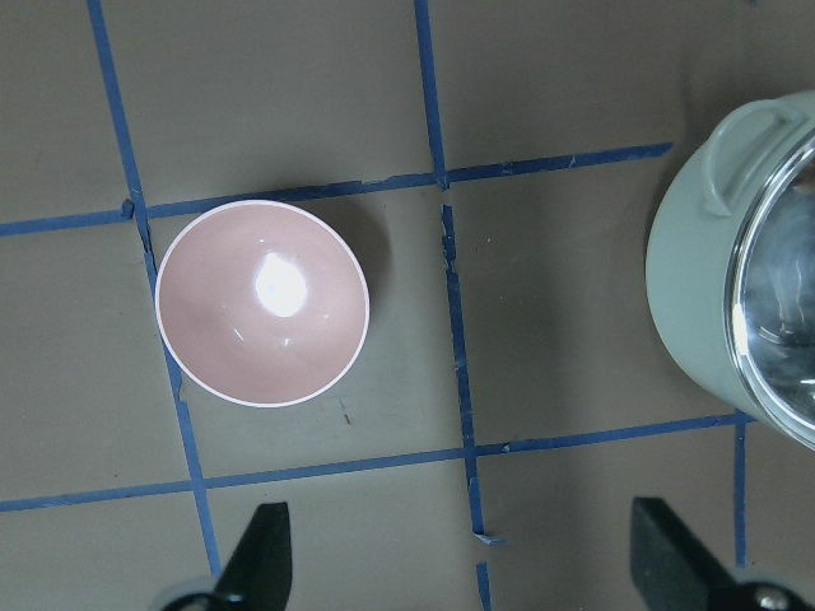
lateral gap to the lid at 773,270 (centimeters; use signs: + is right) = 25.7
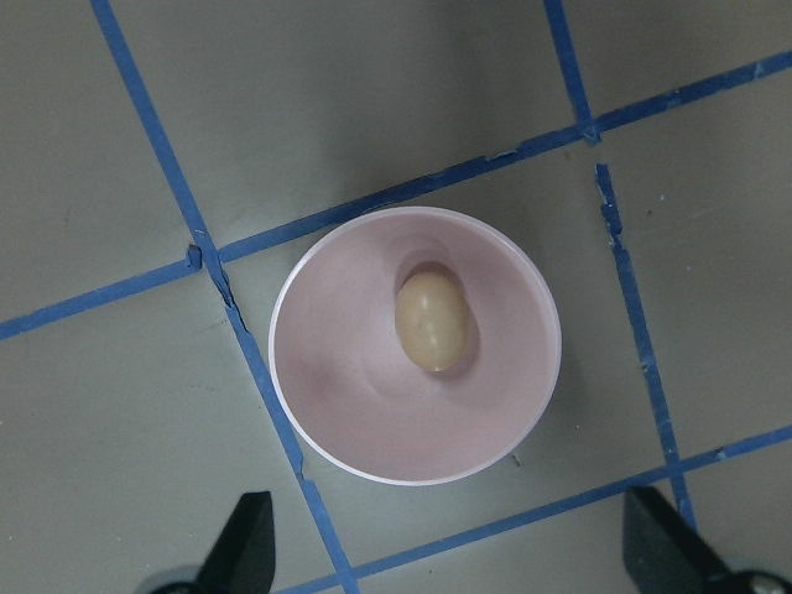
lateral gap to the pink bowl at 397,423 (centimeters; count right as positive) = -1.4
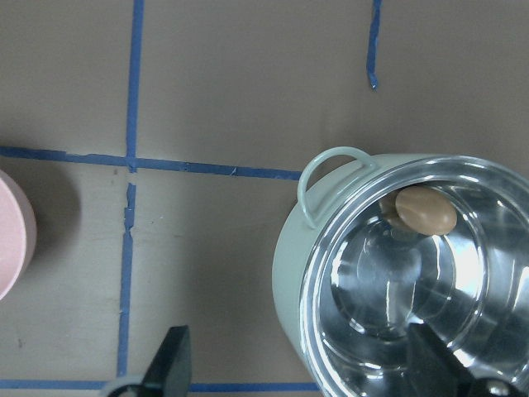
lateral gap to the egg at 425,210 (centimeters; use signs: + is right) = 14.1
